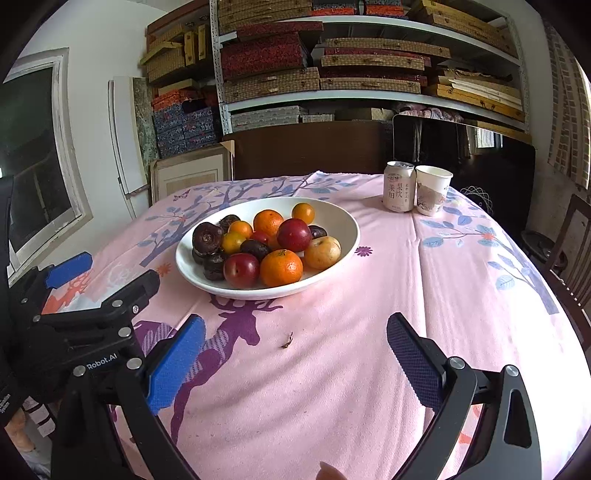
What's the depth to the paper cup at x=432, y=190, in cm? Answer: 34.2 centimetres
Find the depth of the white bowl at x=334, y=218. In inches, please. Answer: 13.8 inches
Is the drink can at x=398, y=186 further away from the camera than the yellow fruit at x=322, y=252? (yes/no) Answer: Yes
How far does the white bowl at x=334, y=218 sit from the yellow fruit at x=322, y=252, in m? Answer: 0.117 metres
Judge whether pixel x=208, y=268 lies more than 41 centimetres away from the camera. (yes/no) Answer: No
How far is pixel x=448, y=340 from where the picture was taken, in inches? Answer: 6.6 inches
